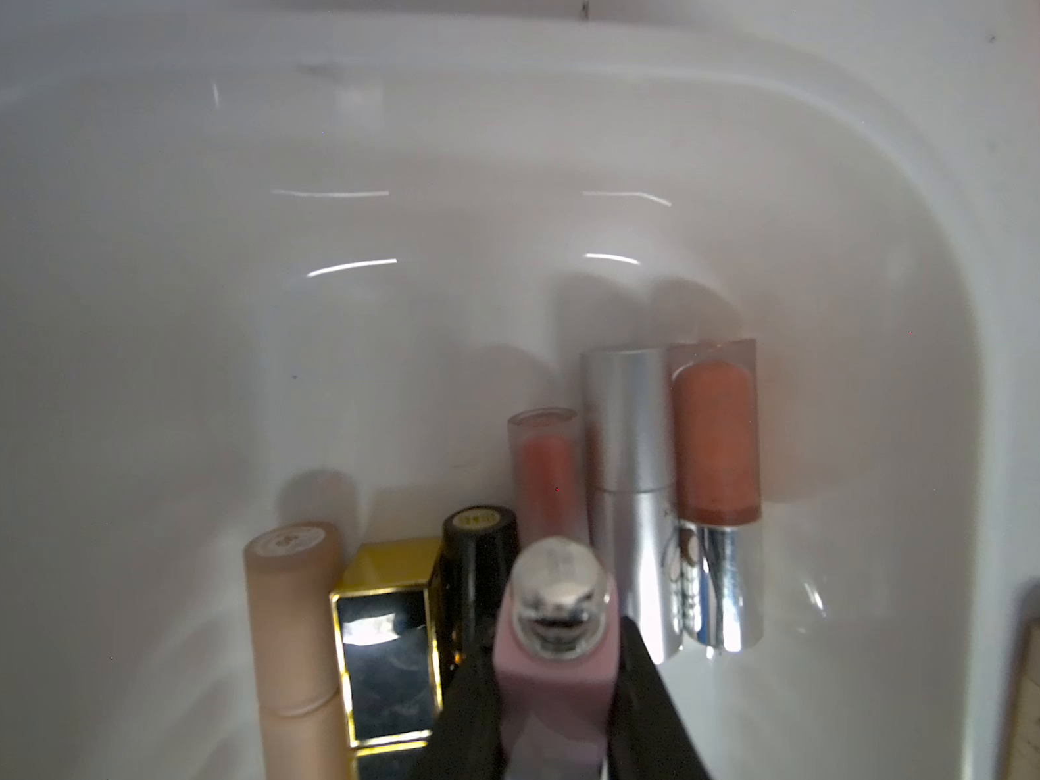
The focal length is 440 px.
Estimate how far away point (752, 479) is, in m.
0.115
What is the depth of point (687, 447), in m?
0.114
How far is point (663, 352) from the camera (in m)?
0.108
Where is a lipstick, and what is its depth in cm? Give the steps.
Position in the image: (716, 368)
Endpoints: (712, 343), (724, 649)
Apparent size = sqrt((724 - 712)**2 + (649 - 343)**2) = 306 px
True size ~ 7.5 cm
Depth = focal length * true size / apparent size = 440 * 7.5 / 306 = 10.8 cm
